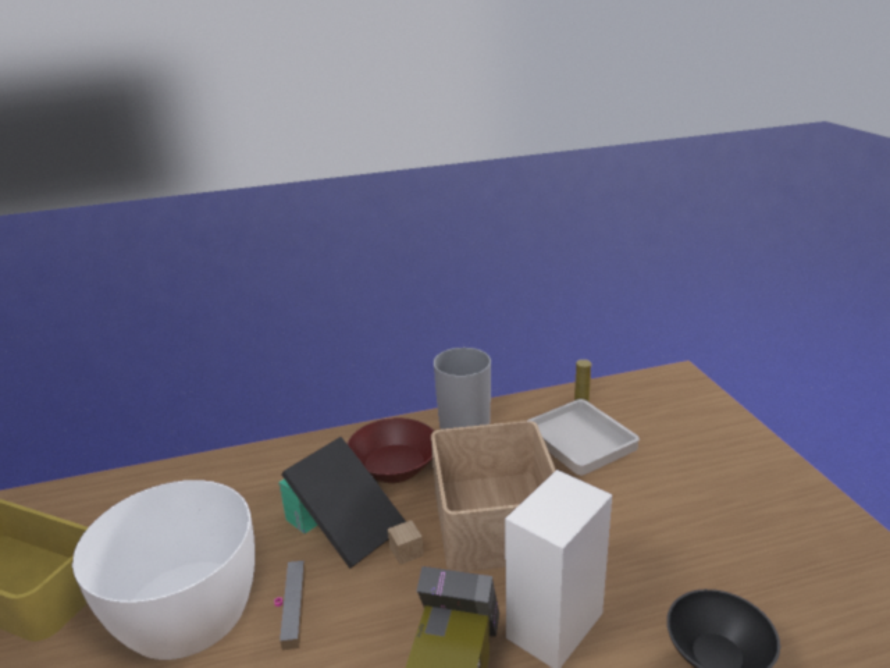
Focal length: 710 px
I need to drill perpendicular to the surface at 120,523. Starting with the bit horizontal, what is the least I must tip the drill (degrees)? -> 4
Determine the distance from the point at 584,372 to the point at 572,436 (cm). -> 11.5
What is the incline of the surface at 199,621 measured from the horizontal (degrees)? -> 80
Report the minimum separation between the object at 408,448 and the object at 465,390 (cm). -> 2.0
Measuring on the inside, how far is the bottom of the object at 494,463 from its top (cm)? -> 9.2
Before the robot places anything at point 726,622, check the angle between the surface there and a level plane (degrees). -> 43
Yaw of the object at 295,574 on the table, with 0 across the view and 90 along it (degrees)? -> 83
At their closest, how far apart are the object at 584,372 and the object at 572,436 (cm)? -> 0.8
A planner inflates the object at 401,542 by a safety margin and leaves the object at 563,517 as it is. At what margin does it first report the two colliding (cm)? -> 15.9
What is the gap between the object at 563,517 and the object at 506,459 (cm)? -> 3.9
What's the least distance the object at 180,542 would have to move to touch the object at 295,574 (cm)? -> 4.1
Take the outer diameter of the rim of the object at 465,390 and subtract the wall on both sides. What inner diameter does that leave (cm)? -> 8.3
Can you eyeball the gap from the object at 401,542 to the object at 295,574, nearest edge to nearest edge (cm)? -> 11.1
